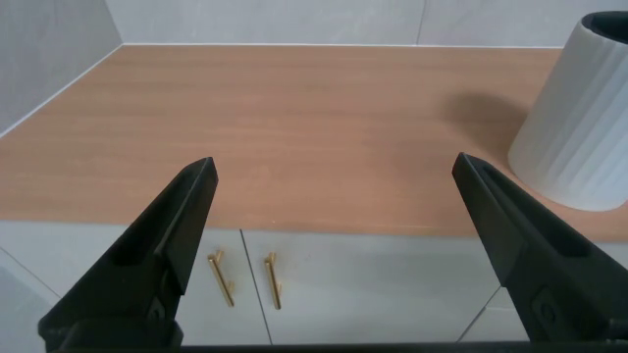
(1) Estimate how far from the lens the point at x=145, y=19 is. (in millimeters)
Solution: About 814 millimeters.
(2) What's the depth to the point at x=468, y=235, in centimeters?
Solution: About 37.9 centimeters.
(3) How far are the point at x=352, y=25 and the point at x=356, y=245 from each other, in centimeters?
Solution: About 60.4 centimeters.
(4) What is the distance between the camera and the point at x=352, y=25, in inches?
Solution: About 31.5 inches.
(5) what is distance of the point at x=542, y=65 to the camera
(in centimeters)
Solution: About 75.1 centimeters.
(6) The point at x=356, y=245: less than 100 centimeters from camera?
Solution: Yes.
